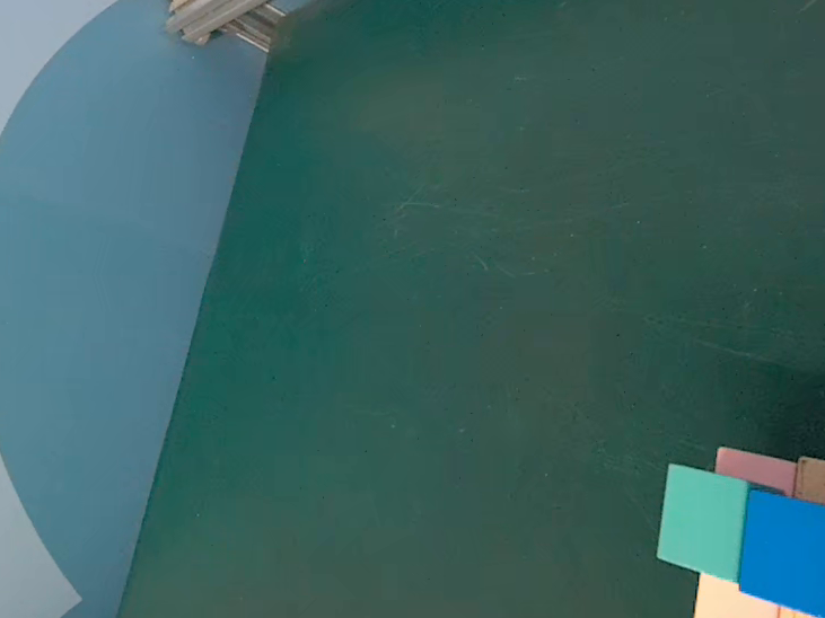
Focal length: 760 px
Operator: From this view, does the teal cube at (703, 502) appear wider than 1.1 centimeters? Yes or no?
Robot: yes
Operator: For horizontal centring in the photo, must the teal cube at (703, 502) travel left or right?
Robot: left
